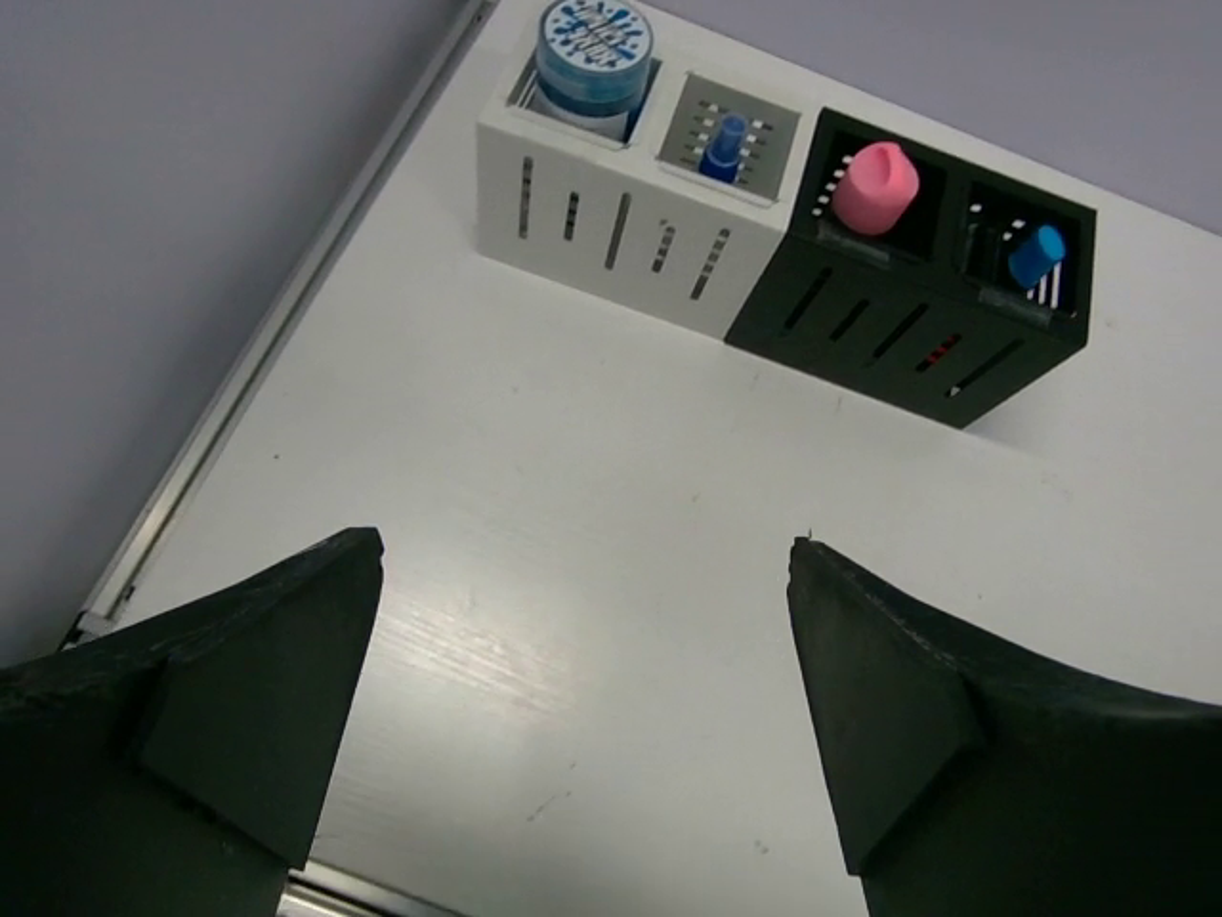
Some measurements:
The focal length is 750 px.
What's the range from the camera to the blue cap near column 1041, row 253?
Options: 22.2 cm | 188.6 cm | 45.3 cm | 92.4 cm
45.3 cm
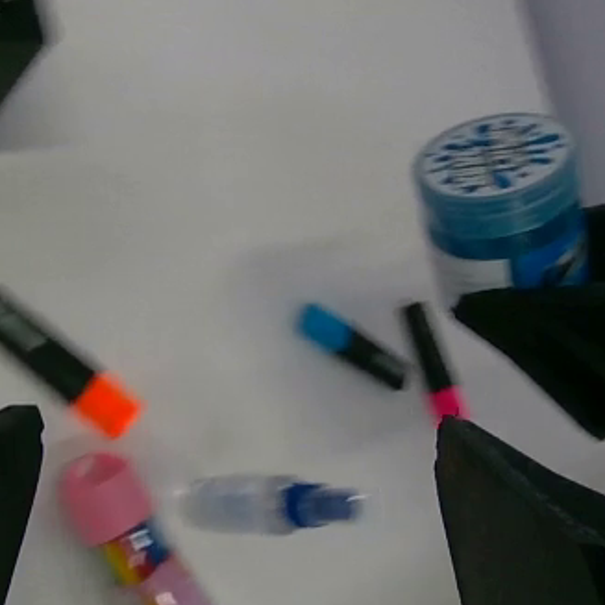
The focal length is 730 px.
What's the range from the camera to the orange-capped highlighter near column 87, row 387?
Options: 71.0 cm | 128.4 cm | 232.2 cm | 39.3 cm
39.3 cm
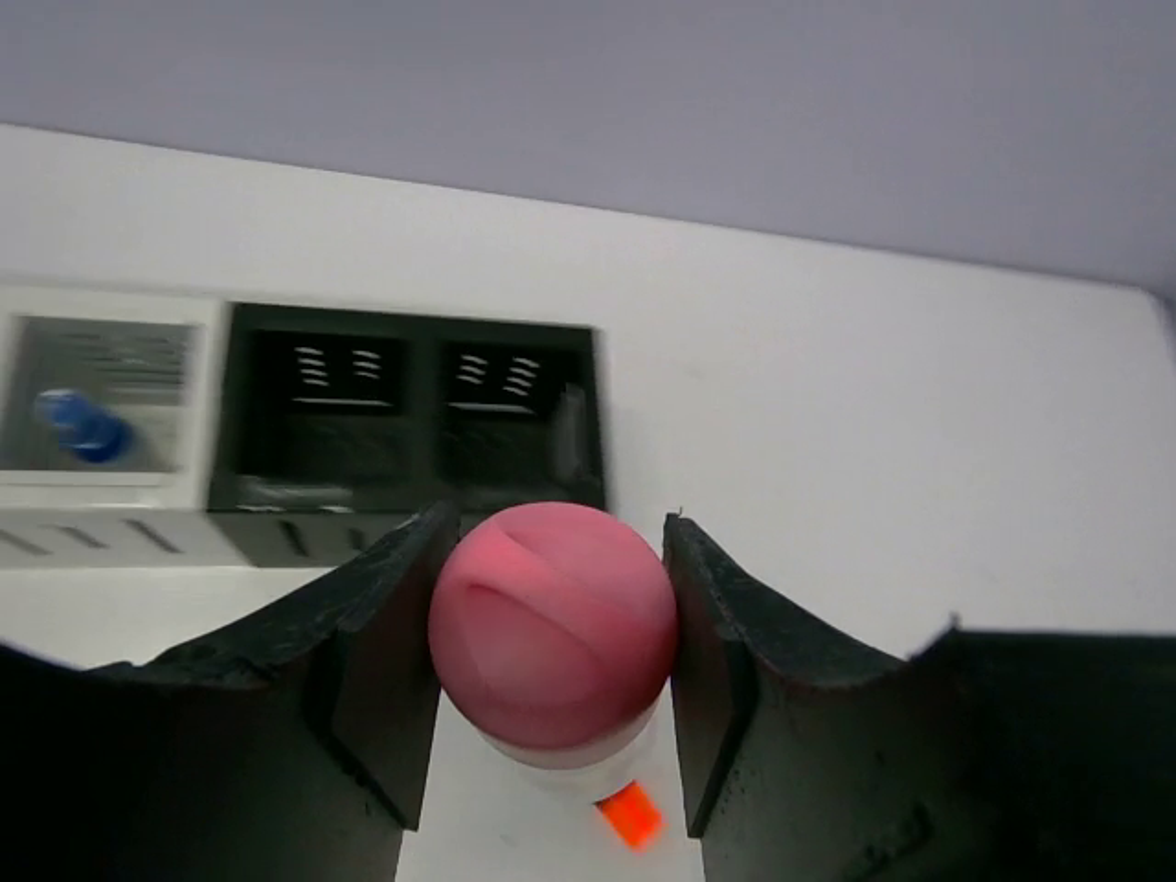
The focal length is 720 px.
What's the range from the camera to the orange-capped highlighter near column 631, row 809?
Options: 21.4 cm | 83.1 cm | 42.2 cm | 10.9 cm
42.2 cm
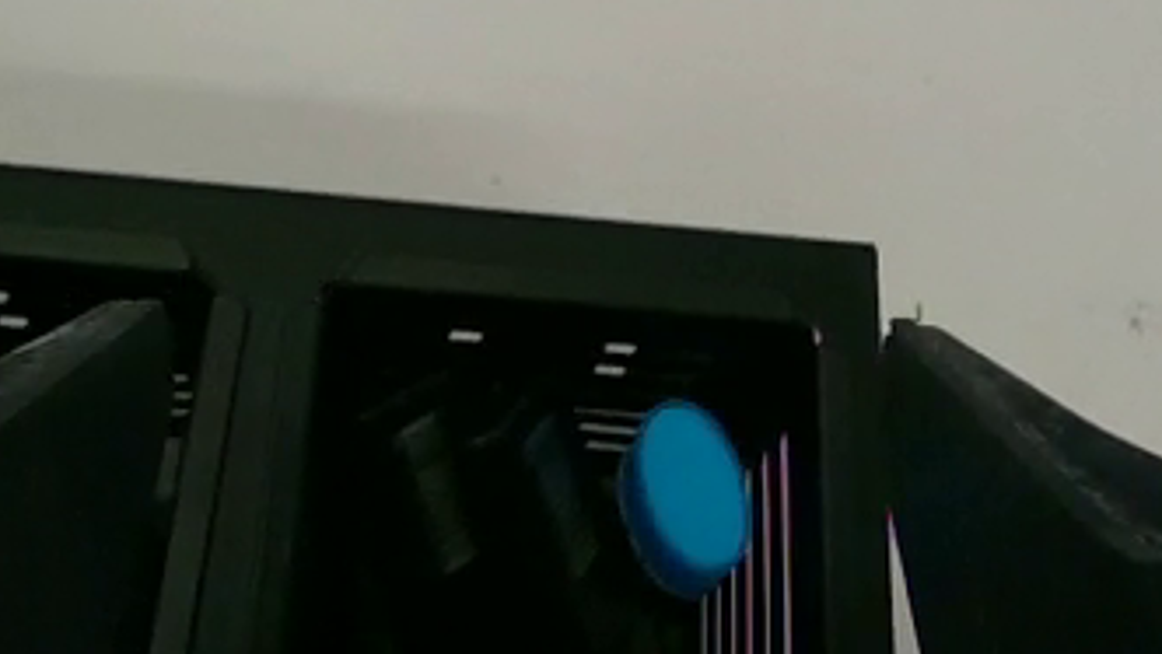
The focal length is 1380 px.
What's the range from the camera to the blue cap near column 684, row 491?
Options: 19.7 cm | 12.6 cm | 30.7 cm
19.7 cm
